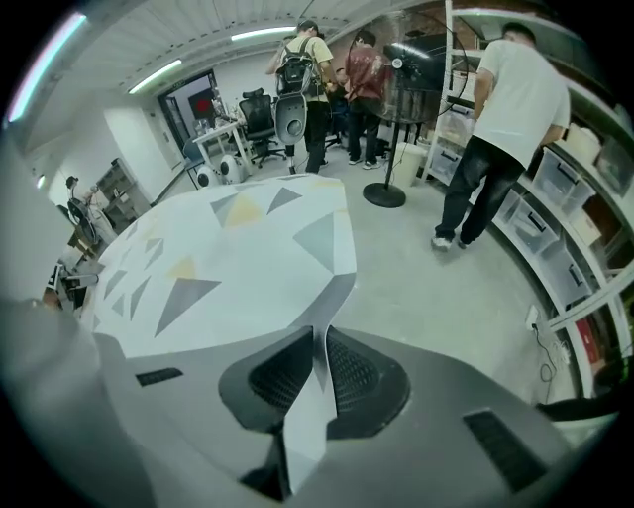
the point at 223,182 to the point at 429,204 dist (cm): 243.8
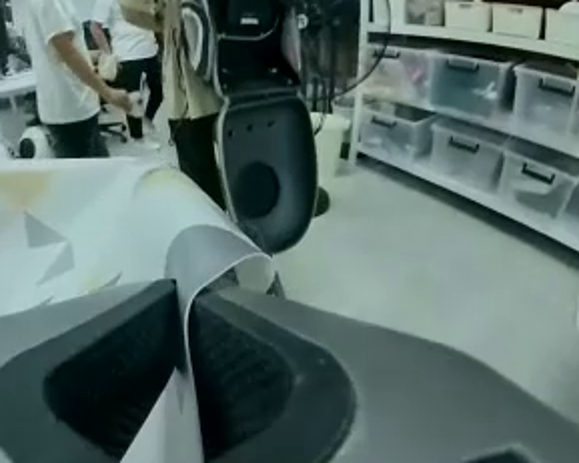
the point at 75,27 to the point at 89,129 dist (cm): 49.6
